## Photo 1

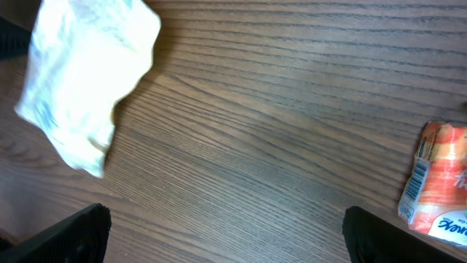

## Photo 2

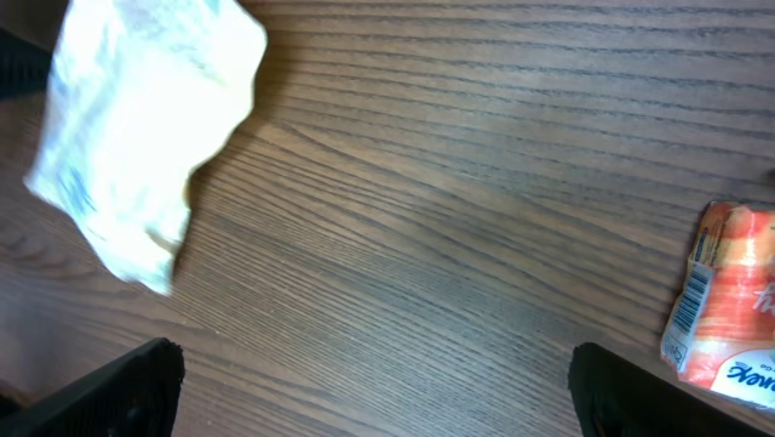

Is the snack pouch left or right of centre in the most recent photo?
right
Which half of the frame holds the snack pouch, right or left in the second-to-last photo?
right
